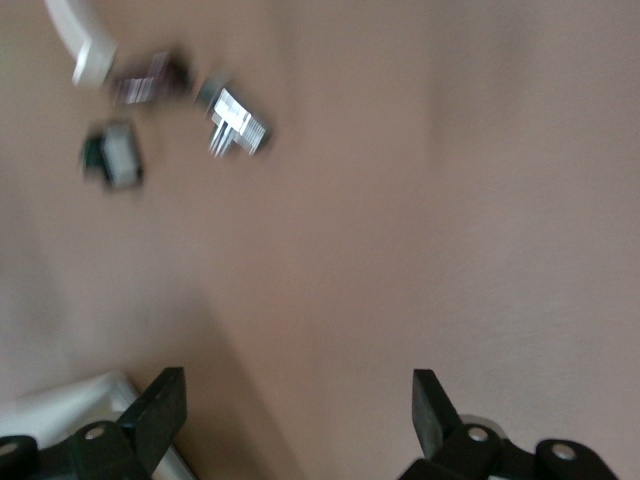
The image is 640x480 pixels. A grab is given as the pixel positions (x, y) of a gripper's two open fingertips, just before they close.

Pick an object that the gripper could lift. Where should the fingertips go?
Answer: [[147, 54], [163, 118]]

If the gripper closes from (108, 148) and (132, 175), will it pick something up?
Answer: No

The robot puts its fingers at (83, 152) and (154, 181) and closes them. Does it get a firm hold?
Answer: Yes

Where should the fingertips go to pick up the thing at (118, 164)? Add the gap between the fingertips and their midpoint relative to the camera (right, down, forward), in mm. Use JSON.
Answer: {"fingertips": [[106, 119], [131, 195]], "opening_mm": 69, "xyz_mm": [-185, -78, 350]}

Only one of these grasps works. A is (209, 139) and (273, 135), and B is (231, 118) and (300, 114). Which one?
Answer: A

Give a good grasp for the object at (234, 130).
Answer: [[209, 135], [273, 134]]

